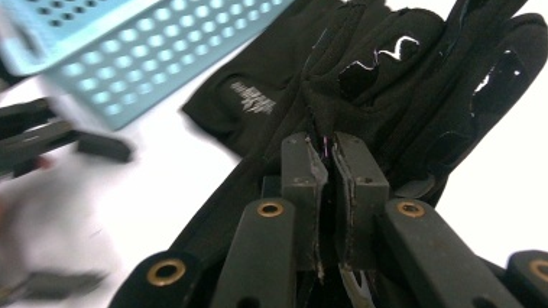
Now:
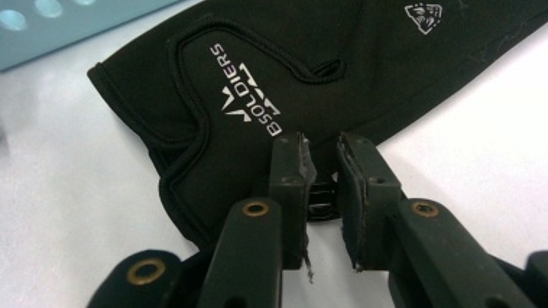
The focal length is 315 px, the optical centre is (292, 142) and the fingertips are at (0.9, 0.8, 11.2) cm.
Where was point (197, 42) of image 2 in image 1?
[225, 84]
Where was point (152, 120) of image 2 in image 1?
[213, 124]
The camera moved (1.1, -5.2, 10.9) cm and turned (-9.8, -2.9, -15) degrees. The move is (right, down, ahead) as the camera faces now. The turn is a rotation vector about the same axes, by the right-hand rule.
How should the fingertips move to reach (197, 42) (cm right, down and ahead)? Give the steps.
Match in image 1: (225, 84)
Lens distortion: small
With the camera's turn undone = (225, 84) rotated by (9.8, 2.9, 15) degrees = (264, 13)
Shift in x = 264 − 197 = 67 px
Pixels from centre = 264 − 292 = -28 px
Depth = (focal length × move right − pixels from centre × move ahead) ÷ shift = (315 × 1.1 − (-28) × 10.9) ÷ 67 = (346.5 − (-305.2)) ÷ 67 = 651.7 ÷ 67 = 9.7 cm
Right of the camera = (x − centre x) × depth ÷ focal length = (197 − 292) × 9.7 ÷ 315 = -2.9 cm
Down from the camera = (y − centre y) × depth ÷ focal length = (42 − 142) × 9.7 ÷ 315 = -3.1 cm
Offset = (right, down, depth) − fingertips = (-2.9, -3.1, 9.7) − (0.9, 0.8, 11.2) = (-3.8, -3.9, -1.5) cm
Would the fingertips close on that exact spot? no
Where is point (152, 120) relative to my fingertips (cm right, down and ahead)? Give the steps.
Match in image 1: (213, 124)
Lens distortion: small
With the camera's turn undone = (213, 124) rotated by (9.8, 2.9, 15) degrees = (242, 52)
Shift in x = 242 − 152 = 90 px
Pixels from centre = 242 − 292 = -50 px
Depth = (focal length × move right − pixels from centre × move ahead) ÷ shift = (315 × 1.1 − (-50) × 10.9) ÷ 90 = (346.5 − (-545)) ÷ 90 = 891.5 ÷ 90 = 9.9 cm
Right of the camera = (x − centre x) × depth ÷ focal length = (152 − 292) × 9.9 ÷ 315 = -4.4 cm
Down from the camera = (y − centre y) × depth ÷ focal length = (120 − 142) × 9.9 ÷ 315 = -0.7 cm
Offset = (right, down, depth) − fingertips = (-4.4, -0.7, 9.9) − (0.9, 0.8, 11.2) = (-5.3, -1.5, -1.3) cm
Would the fingertips close on that exact spot? no
